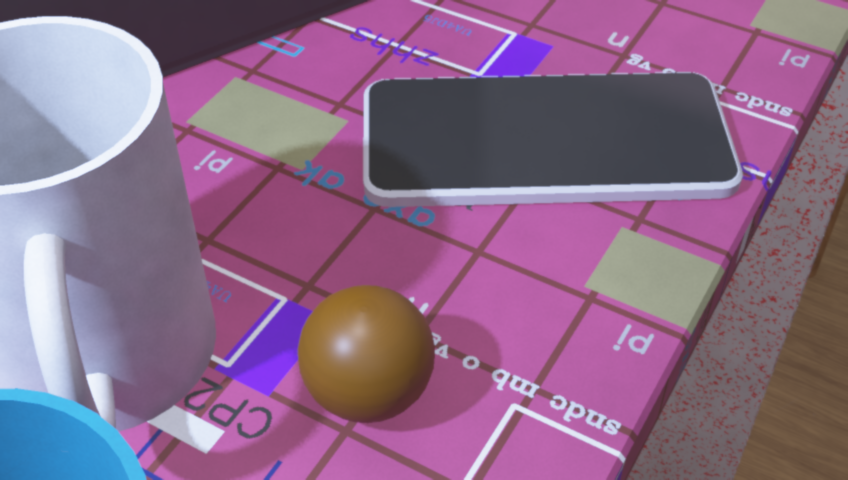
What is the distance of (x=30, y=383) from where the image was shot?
33.8 cm

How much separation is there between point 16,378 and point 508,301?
16.3 cm

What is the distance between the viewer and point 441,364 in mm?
375

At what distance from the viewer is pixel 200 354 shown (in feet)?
1.204

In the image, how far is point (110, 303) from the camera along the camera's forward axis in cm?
31.8

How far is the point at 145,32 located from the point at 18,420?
0.250 m

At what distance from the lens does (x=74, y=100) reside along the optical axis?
34.8 centimetres

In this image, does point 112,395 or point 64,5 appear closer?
point 112,395

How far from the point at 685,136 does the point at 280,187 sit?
15.9 centimetres

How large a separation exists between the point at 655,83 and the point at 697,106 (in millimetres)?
21

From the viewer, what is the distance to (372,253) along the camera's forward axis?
410 millimetres

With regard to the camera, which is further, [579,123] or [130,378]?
[579,123]

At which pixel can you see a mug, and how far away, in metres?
[95,226], 0.297 metres

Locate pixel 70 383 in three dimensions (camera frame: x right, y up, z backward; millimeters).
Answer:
(-89, -36, -282)

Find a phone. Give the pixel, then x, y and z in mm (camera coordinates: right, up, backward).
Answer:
(546, 140), at (48, 39, -439)

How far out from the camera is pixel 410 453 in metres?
0.352

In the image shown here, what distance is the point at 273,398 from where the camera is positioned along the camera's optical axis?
0.366 meters

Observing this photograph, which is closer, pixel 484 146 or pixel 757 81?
pixel 484 146

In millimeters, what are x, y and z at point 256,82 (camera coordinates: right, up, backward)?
(-71, 67, -477)
